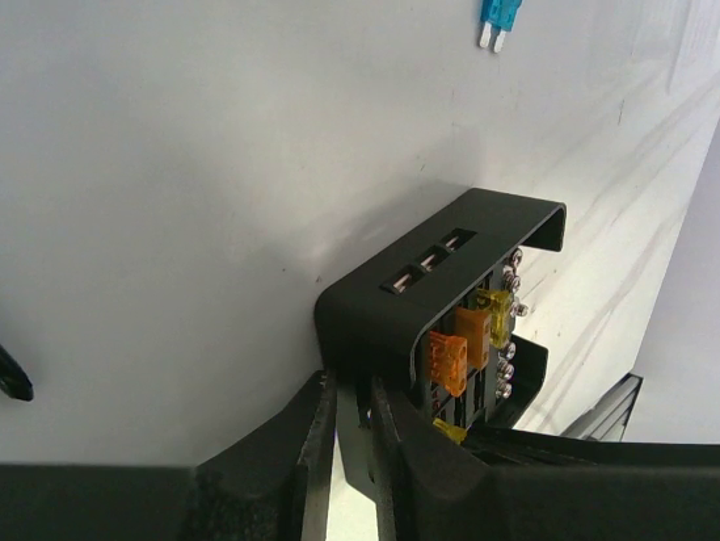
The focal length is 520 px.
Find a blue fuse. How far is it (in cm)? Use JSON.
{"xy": [499, 26], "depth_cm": 16.2}
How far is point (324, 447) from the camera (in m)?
0.11
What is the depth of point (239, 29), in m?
0.10
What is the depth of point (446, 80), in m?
0.15
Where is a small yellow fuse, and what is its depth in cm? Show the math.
Position in the image: (496, 302)
Edges: (492, 344), (495, 290)
Apparent size = sqrt((495 - 492)**2 + (344 - 290)**2) = 54 px
Physical size ~ 1.8 cm
Depth = focal length * physical size / apparent size = 520 * 1.8 / 54 = 17.3 cm
